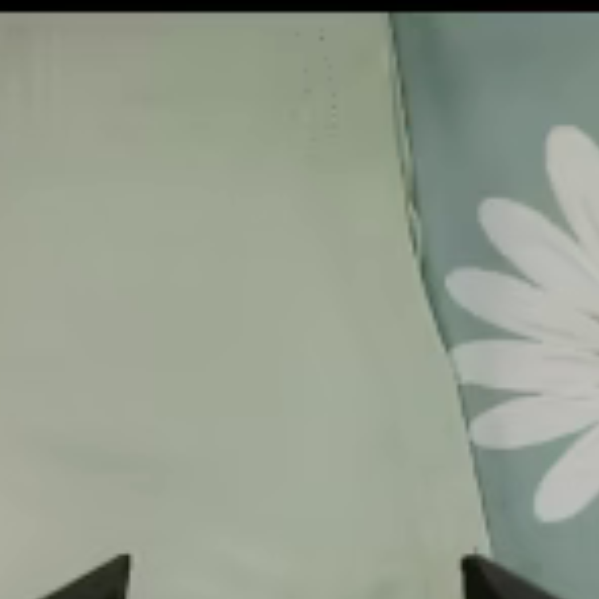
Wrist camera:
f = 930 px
- nearest pick (point x=499, y=370, point x=50, y=548): point x=499, y=370
- deeper object, point x=378, y=337 vs point x=252, y=584: point x=252, y=584
- point x=196, y=204 depth from viewpoint: 26.2 cm
- point x=34, y=297 z-depth: 29.9 cm
- measured depth of point x=216, y=62: 24.4 cm
